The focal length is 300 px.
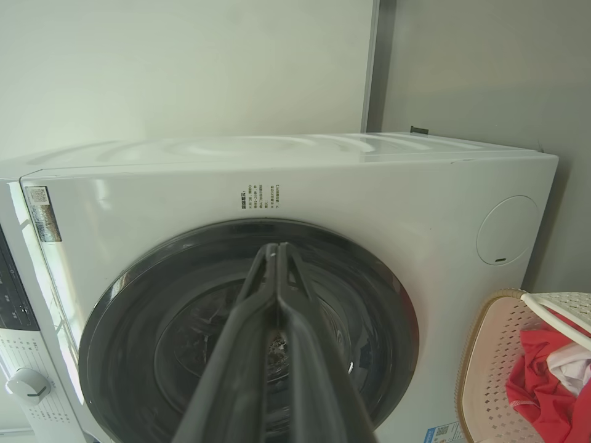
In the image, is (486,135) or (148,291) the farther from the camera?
(486,135)

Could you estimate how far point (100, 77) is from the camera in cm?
81.0

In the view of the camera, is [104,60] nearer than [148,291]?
No

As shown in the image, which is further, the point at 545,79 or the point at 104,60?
the point at 104,60

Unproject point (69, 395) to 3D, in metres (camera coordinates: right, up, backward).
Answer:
(-0.359, -0.275, -0.446)

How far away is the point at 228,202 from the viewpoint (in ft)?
1.25

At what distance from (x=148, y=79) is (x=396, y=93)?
0.70 metres

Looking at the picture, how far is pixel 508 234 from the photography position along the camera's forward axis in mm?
451

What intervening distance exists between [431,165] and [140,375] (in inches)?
20.06

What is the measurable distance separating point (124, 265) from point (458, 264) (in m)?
0.47

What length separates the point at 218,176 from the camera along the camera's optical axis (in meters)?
0.37

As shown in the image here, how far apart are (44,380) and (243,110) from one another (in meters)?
0.77

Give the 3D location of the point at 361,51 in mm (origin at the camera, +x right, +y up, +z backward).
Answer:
(188, 486, -909)

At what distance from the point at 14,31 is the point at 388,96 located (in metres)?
1.01

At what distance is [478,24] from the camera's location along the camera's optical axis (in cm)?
62.4

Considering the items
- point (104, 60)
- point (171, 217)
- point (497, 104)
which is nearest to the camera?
point (171, 217)

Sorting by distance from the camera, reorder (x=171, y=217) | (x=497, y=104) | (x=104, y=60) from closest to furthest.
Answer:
(x=171, y=217) → (x=497, y=104) → (x=104, y=60)

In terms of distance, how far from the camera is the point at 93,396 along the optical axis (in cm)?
39.4

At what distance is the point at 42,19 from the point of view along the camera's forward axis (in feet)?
2.45

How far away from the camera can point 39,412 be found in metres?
0.45

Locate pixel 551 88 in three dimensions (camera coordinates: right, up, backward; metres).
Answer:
(0.392, 0.204, -0.472)

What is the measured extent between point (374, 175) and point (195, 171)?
0.740 feet

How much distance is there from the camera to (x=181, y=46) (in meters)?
0.83
